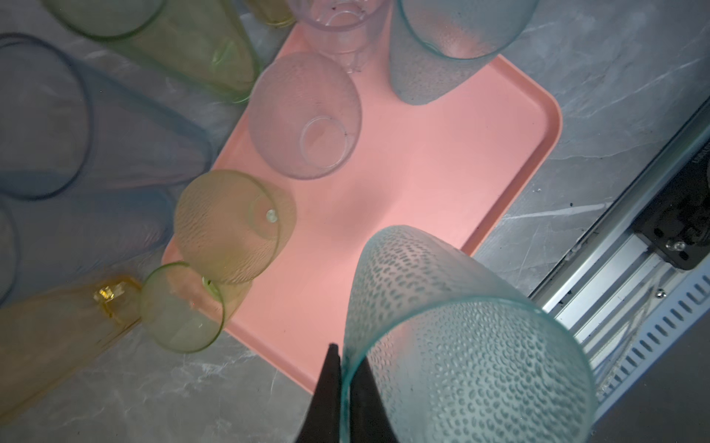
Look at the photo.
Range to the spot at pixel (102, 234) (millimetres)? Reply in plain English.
About 192 mm.
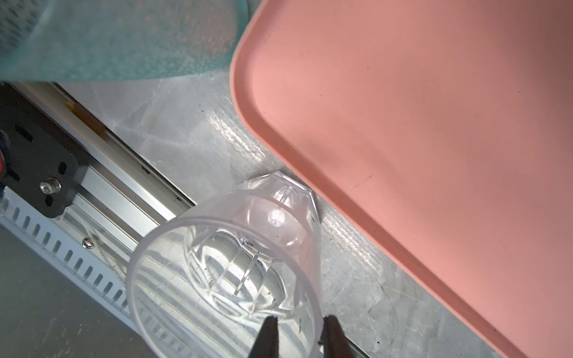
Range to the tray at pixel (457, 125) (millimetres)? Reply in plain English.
About 138 mm.
